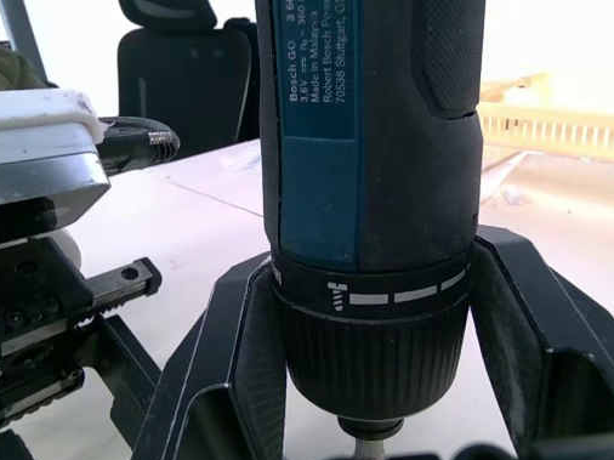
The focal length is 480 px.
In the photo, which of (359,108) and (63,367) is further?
(63,367)

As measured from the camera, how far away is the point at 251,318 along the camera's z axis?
0.074m

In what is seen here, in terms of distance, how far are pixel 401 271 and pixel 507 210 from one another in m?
0.370

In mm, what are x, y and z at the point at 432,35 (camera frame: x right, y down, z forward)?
(17, -26, 63)

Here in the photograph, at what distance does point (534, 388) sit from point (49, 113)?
106 mm

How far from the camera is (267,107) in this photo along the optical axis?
74 millimetres

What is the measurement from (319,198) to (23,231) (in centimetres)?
8.9

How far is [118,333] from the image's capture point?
0.153 meters

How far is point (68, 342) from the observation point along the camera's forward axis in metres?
0.151

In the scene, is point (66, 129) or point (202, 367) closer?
point (202, 367)

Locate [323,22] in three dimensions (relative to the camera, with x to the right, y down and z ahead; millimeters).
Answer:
(2, -28, 63)

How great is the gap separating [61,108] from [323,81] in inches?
2.70

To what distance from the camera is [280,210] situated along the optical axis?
7.7 centimetres

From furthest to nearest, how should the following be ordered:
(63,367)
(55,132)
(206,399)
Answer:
(63,367)
(55,132)
(206,399)

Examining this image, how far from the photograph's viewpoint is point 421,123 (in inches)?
2.62

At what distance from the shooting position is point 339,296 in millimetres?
75

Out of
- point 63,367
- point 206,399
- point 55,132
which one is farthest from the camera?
point 63,367

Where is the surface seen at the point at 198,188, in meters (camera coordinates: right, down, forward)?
(-0.127, -0.048, 0.563)

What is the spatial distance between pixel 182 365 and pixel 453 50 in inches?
2.27

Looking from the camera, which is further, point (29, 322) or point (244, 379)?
point (29, 322)

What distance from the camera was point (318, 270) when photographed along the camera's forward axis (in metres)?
0.075

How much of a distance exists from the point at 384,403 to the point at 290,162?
0.045 meters

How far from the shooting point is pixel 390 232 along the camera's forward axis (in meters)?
0.071
